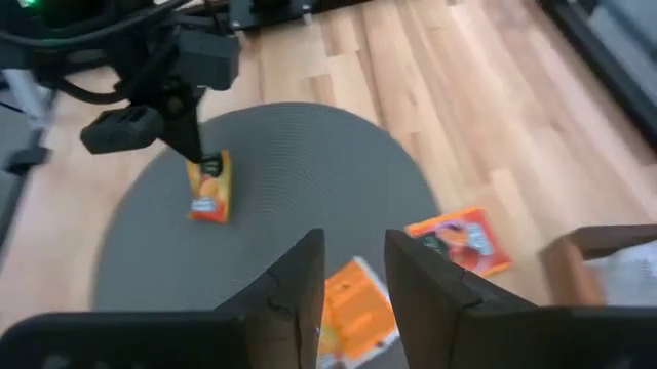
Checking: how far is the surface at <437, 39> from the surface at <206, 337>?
19.4 inches
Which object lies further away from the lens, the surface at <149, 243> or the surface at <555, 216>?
the surface at <149, 243>
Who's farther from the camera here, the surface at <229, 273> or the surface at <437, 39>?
the surface at <437, 39>
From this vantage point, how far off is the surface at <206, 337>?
1.4 inches
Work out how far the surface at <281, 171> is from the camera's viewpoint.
15.1 inches
